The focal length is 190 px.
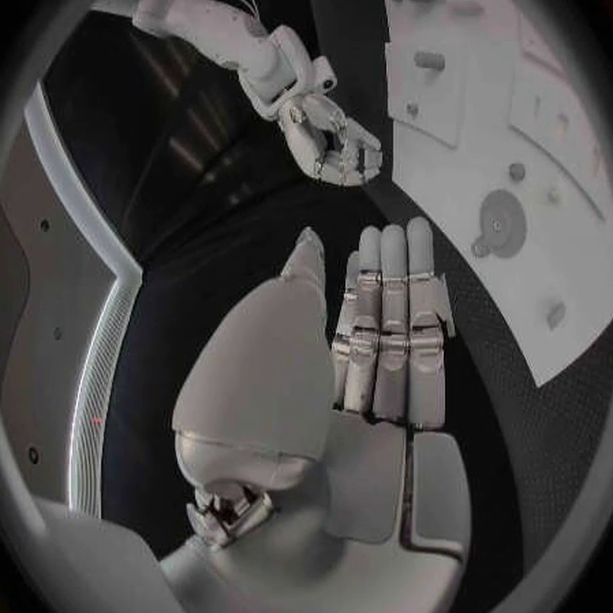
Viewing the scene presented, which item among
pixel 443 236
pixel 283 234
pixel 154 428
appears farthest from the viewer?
pixel 283 234

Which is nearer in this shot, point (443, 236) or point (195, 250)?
point (443, 236)

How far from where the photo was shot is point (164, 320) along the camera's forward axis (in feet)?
3.368

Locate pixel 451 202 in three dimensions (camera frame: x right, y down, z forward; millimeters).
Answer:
(213, -121, 207)

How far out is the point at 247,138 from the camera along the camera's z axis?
1092 millimetres

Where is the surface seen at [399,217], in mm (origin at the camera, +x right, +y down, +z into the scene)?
(216, -164, 381)

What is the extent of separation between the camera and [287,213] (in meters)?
1.237

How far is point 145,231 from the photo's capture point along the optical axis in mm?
1174

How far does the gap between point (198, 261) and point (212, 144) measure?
0.707 metres

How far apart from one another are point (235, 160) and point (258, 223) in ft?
1.484

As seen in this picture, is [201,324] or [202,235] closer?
[201,324]

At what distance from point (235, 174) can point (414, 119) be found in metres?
1.389

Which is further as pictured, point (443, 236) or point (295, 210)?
point (295, 210)

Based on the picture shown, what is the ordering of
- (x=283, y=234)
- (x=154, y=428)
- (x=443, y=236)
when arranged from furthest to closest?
(x=283, y=234), (x=154, y=428), (x=443, y=236)

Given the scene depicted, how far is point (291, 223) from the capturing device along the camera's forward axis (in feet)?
3.852

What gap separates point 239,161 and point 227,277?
0.746m

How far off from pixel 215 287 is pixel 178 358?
1.326 ft

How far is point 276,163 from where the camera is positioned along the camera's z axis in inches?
49.87

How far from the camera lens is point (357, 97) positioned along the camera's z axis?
32.8 cm

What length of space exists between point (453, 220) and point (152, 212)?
180.7 centimetres

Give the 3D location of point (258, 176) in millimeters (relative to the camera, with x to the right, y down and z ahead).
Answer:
(-378, -819, 1299)

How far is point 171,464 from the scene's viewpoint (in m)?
0.610

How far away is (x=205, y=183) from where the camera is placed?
3.887 ft
